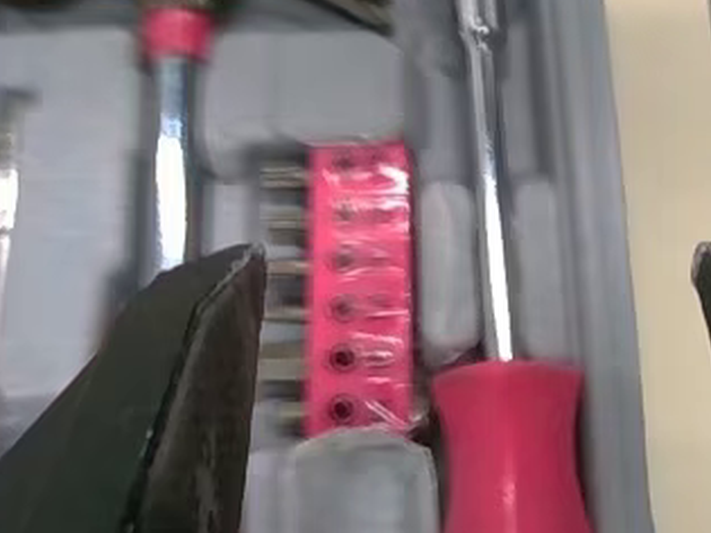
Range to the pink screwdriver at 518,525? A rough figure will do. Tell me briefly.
13 centimetres, roughly.
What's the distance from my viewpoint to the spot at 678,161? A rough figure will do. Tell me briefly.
Approximately 16 centimetres.
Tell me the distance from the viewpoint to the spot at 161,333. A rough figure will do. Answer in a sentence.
The depth is 8 centimetres.
